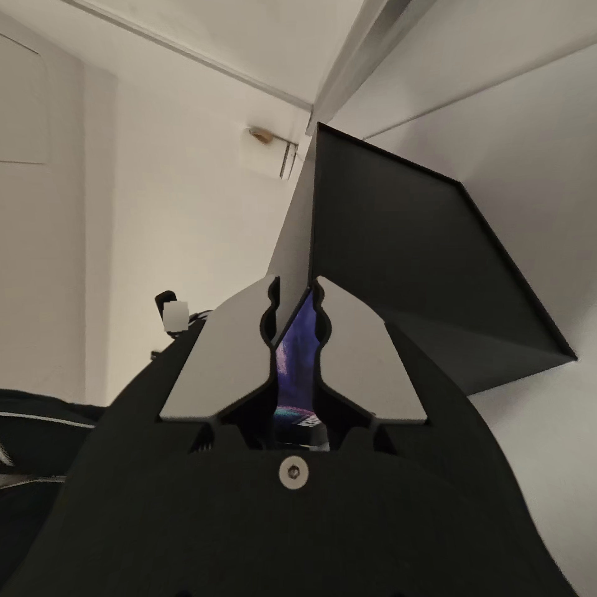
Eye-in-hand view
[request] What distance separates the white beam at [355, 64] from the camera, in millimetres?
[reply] about 289 mm
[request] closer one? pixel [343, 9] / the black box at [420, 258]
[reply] the black box at [420, 258]
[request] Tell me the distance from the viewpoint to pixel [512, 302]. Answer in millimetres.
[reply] about 208 mm
